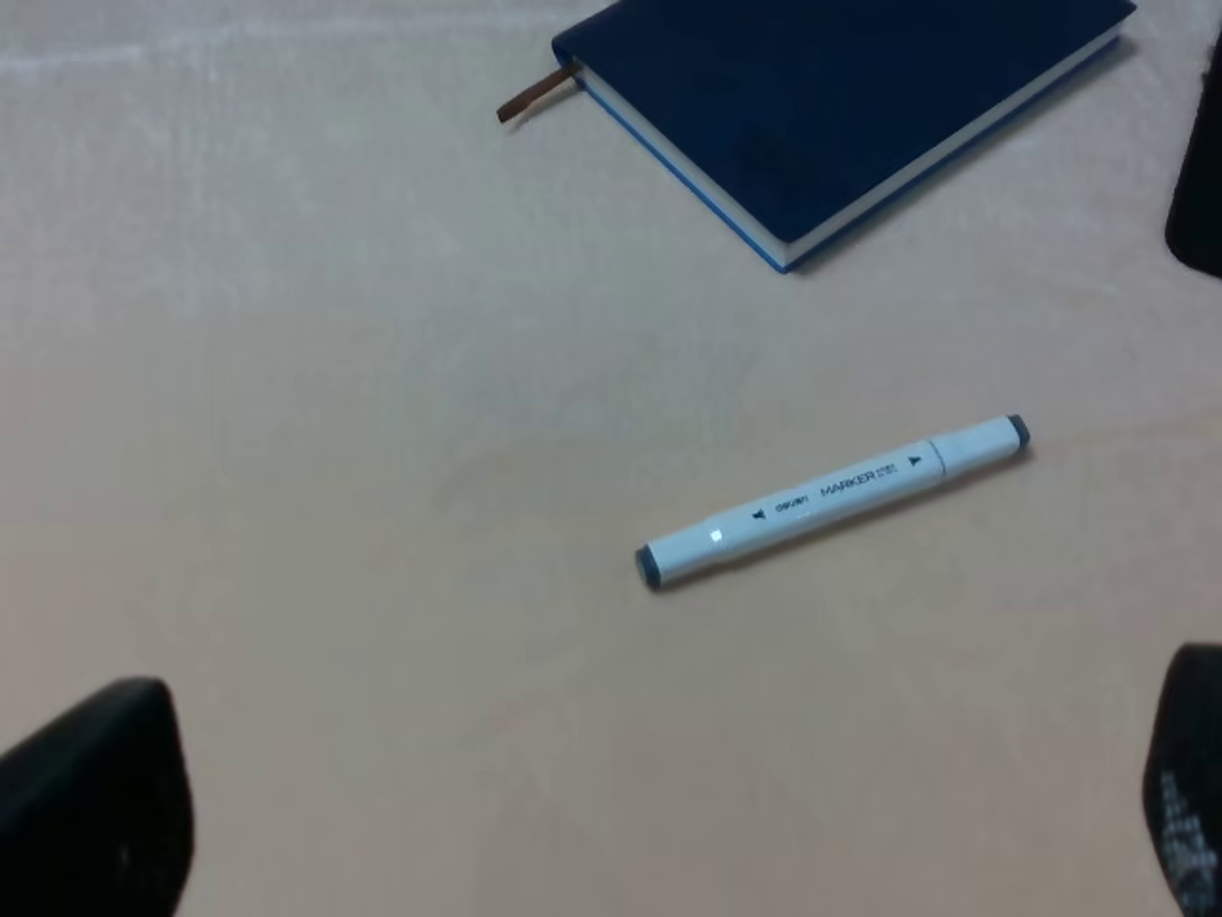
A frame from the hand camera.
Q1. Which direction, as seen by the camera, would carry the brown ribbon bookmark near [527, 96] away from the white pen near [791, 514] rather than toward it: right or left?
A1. Left.

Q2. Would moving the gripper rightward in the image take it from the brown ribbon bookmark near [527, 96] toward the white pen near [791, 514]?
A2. Yes.

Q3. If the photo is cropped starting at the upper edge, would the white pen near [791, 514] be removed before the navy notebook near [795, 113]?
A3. No.

